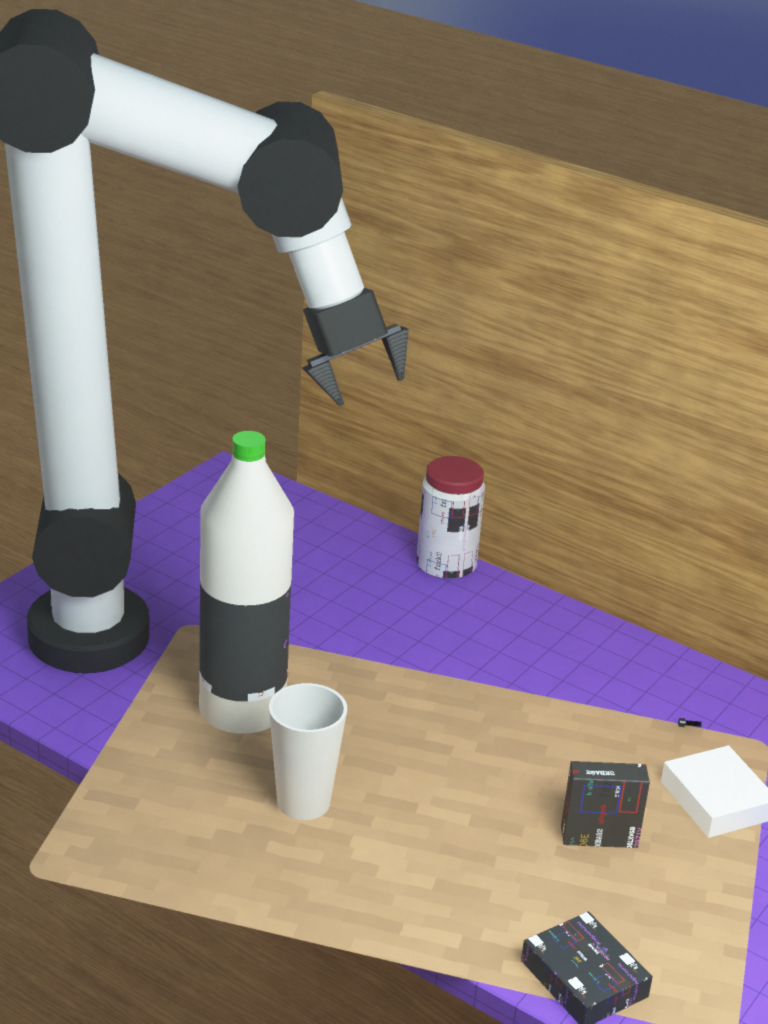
- Tell me how far into the scene the jar at pixel (450, 517) sits, measured from the camera.
a: 10.6 ft b: 17.3 ft c: 28.5 ft d: 6.4 ft
- d
- Is the spot at (149, 10) further away from the camera than the spot at (571, 740)?
a: Yes b: No
- a
- Measure the straight-line distance from the box at pixel (717, 790) to the spot at (16, 559).
a: 6.7 ft b: 12.6 ft
- a
- I want to know how far the spot at (16, 559) is from the camera.
a: 42.2 ft b: 11.3 ft c: 21.8 ft
- b
- how far is the cup at pixel (306, 747) from the jar at pixel (450, 517) in real life
a: 1.5 ft b: 4.4 ft c: 3.0 ft d: 2.1 ft
- a
